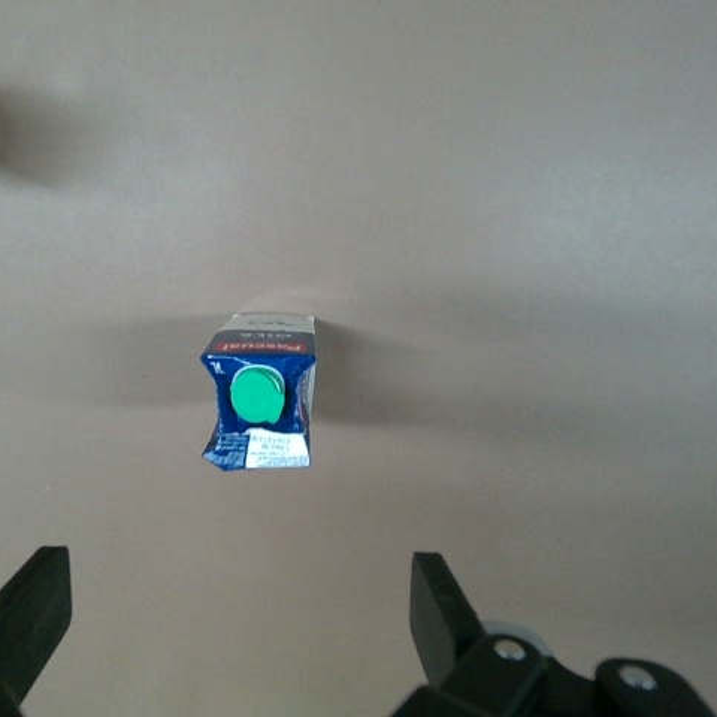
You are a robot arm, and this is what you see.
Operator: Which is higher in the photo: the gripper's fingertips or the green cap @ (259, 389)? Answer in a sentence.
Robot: The green cap @ (259, 389) is higher in the photo.
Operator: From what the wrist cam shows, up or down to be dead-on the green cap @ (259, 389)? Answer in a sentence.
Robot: Camera frame says up.
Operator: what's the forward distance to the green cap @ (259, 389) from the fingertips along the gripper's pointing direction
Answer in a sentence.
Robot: That'd be 18.3 cm.
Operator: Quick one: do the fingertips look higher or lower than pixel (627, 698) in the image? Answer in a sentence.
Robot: In the image, the fingertips appear higher than pixel (627, 698).
